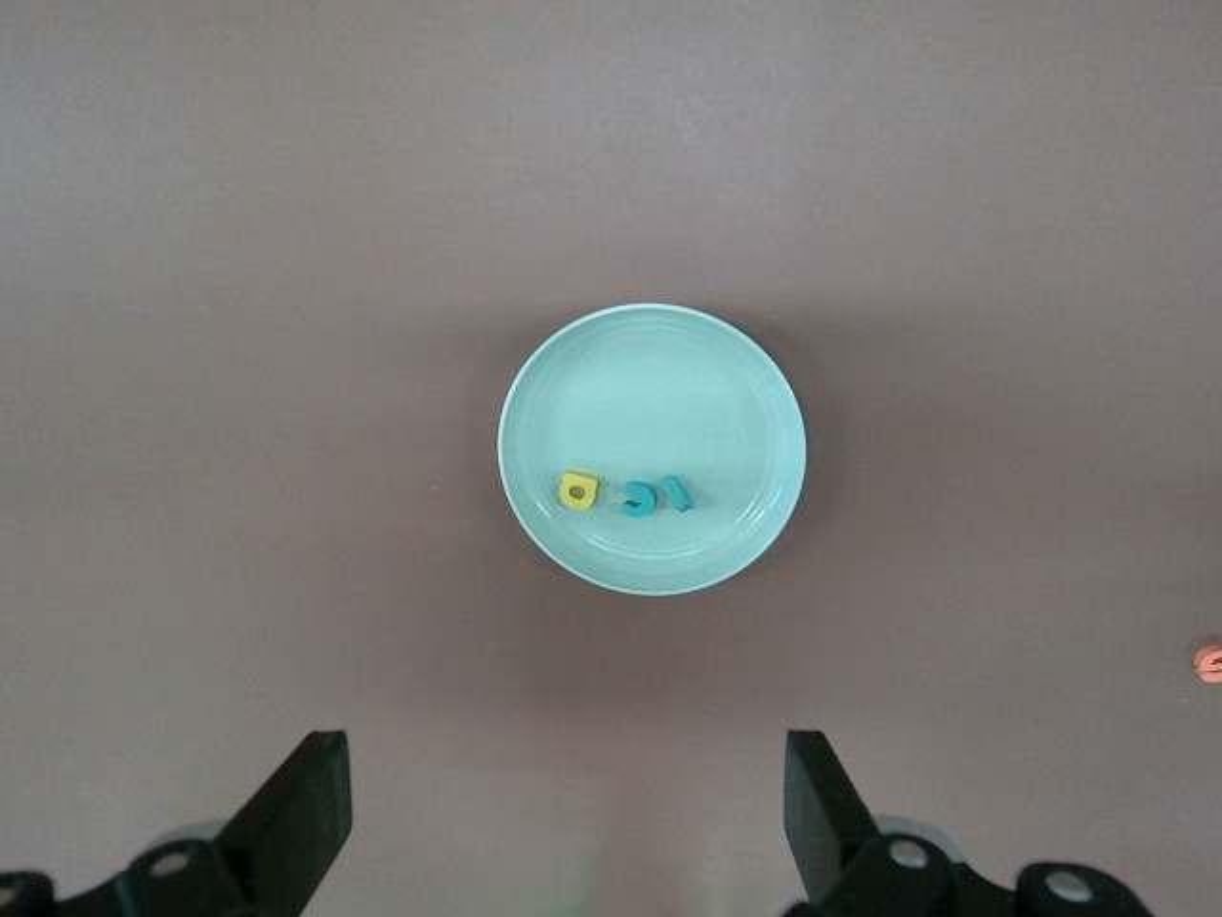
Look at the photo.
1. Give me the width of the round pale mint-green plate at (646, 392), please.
I'd estimate 0.196 metres.
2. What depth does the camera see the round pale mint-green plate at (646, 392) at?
Estimated at 0.483 metres.
